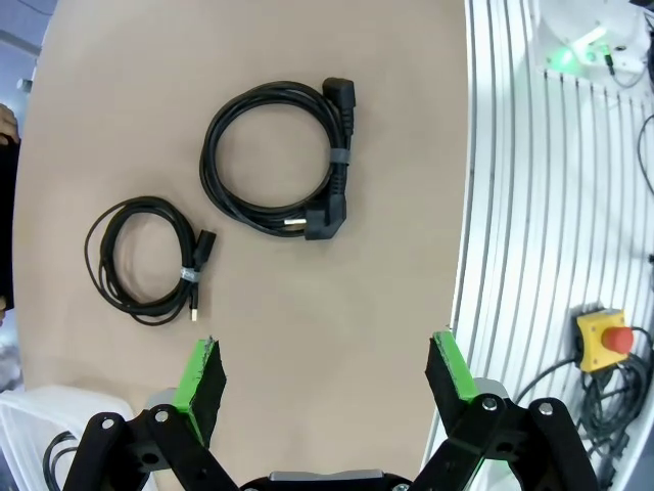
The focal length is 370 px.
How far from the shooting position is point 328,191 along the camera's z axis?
13.40 inches

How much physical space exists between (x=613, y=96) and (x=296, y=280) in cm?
58.2

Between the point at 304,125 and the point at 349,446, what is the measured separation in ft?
1.127

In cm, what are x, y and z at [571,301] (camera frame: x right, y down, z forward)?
(37.2, 7.4, 47.2)

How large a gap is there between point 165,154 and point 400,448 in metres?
0.413

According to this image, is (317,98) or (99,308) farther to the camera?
(99,308)

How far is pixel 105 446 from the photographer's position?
0.251ft

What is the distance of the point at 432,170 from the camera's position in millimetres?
343

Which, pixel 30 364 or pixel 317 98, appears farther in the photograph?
pixel 30 364

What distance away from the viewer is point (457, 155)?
0.339m

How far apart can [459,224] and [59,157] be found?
0.493 meters

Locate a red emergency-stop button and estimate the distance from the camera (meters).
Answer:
(607, 338), 0.396 meters

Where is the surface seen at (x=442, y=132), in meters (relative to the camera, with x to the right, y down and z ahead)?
(0.115, -0.117, 0.339)

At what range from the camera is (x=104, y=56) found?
37.4 cm

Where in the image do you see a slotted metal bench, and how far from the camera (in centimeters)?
(511,206), 47.4 centimeters

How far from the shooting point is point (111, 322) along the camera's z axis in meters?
0.394

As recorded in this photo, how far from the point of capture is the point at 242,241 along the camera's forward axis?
1.208 ft

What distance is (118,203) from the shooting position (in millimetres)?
383

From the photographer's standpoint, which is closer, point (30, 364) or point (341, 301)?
point (341, 301)
